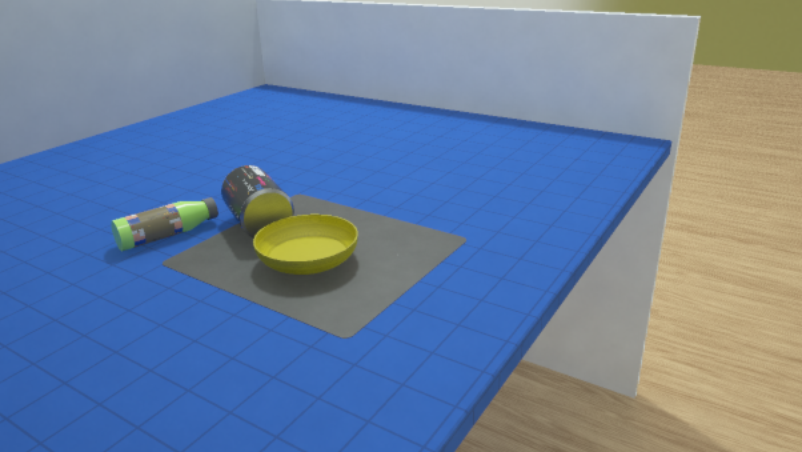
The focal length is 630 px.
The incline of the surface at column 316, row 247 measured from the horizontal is 0°.
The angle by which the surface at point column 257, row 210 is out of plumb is 0°.
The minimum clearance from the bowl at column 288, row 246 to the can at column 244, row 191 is 1.0 centimeters.
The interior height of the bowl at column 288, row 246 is 2.6 centimeters.
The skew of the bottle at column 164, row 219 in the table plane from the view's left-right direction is 39°.
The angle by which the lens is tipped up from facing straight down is 64°.
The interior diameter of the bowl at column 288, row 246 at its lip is 12.5 centimeters.
